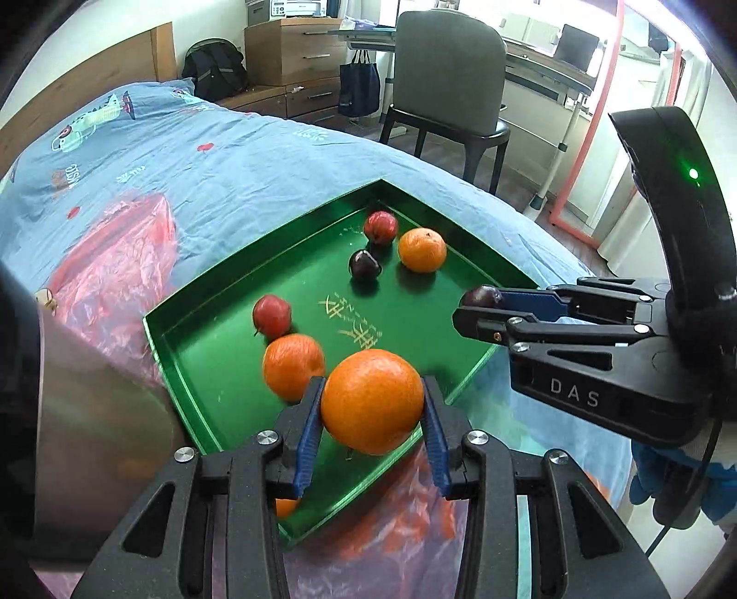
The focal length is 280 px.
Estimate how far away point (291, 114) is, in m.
1.26
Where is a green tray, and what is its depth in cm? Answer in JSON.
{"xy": [459, 250], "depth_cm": 28.5}
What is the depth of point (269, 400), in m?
0.20
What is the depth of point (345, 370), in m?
0.10
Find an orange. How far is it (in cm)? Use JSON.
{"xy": [372, 400], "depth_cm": 9.0}
